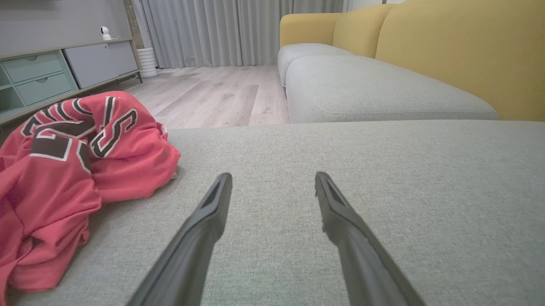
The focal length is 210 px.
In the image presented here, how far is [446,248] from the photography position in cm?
16.3

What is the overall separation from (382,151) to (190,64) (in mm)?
3807

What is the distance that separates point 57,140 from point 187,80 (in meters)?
2.77

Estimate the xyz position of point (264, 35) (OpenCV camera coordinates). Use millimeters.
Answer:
(-138, -1980, 3186)

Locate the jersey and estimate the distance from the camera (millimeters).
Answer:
[72,161], 185 millimeters

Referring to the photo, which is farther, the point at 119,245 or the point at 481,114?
the point at 481,114

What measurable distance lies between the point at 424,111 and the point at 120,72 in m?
2.69

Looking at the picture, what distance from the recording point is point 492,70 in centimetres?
62.0

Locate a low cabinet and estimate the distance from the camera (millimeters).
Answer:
[51,72], 1430 millimeters

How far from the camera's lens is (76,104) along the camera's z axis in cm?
20.5

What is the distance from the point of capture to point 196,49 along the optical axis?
3.28 meters

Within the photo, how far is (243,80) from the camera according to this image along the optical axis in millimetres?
2469

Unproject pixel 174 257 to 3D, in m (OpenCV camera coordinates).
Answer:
(-0.030, 0.028, 0.062)

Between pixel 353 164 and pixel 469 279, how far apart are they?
0.486 ft

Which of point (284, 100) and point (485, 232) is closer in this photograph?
point (485, 232)

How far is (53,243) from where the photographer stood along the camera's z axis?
0.501ft

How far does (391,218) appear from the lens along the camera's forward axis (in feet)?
0.62

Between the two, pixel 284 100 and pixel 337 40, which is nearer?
pixel 284 100

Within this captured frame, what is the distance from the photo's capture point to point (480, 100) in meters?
0.60
